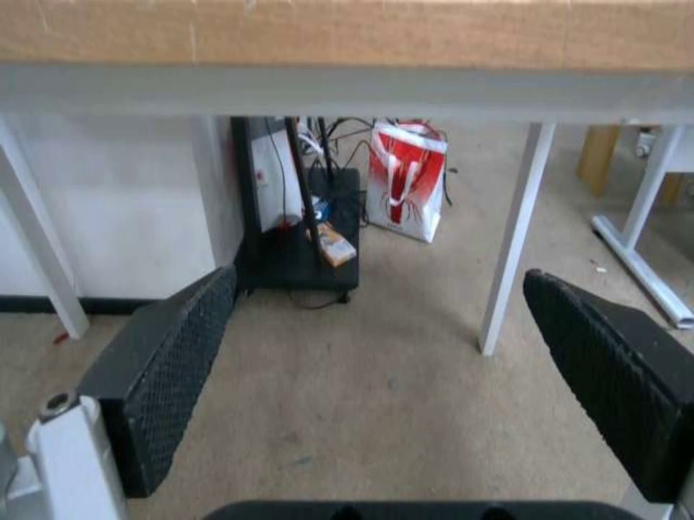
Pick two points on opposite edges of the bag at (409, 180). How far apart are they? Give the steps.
True span: about 28.1 cm
Edges: (368, 177), (442, 184)
Span in pixels = sqrt((442 - 368)^2 + (184 - 177)^2) = 74 px
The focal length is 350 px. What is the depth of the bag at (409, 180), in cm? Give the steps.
Depth = focal length * true span / span in pixels = 350 * 28.1 / 74 = 132.9 cm
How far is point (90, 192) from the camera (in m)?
0.905
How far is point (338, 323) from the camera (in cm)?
107.1
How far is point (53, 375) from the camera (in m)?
0.937
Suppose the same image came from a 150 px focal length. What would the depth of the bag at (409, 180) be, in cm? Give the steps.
Depth = focal length * true span / span in pixels = 150 * 28.1 / 74 = 57.0 cm
